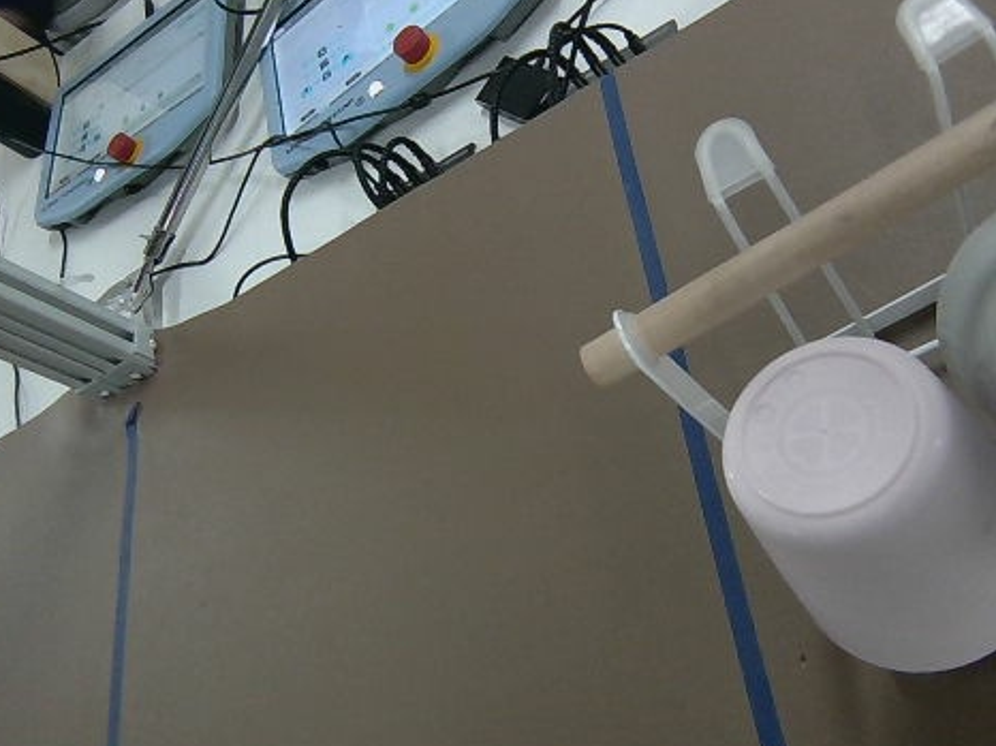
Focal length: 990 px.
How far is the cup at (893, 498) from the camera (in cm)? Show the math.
Actual span ≈ 6.1 cm
Edges: (787, 582), (984, 427)
Span in pixels = sqrt((984 - 787)^2 + (582 - 427)^2) = 251 px
Depth = focal length * actual span / span in pixels = 990 * 6.1 / 251 = 24.1 cm
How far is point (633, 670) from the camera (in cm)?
42.1
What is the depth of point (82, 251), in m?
1.065
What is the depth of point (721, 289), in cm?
25.5
